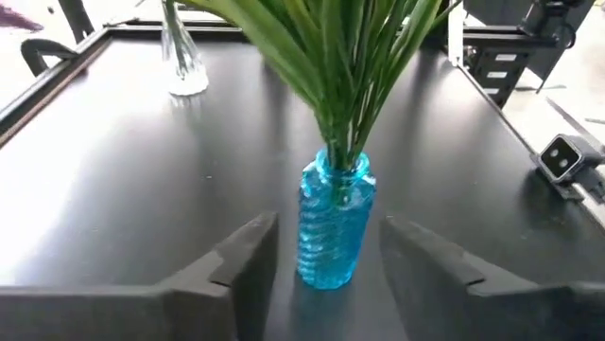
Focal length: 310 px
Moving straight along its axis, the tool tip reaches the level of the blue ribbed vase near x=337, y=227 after 0.09 m.
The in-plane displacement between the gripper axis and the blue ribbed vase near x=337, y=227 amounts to 0.01 m to the right and 0.05 m down.
